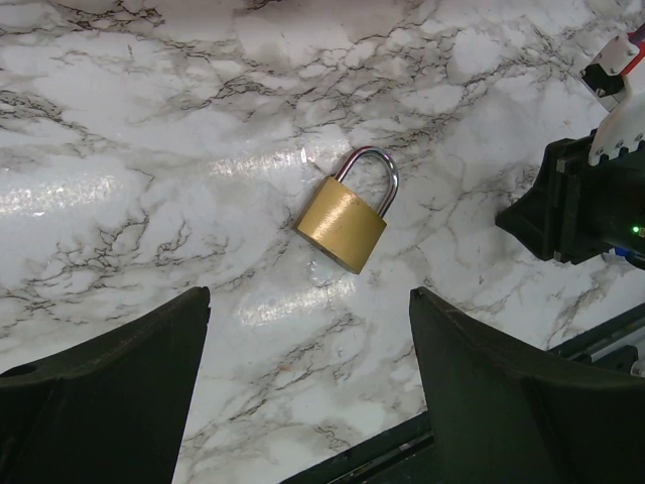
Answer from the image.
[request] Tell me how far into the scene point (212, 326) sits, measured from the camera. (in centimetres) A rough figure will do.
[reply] 28 cm.
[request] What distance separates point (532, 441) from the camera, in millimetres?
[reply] 63 mm.
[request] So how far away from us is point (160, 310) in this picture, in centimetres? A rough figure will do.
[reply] 12 cm.
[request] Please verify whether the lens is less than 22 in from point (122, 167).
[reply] Yes.
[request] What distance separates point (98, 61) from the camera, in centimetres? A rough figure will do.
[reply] 24 cm.
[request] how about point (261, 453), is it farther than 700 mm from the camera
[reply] No.
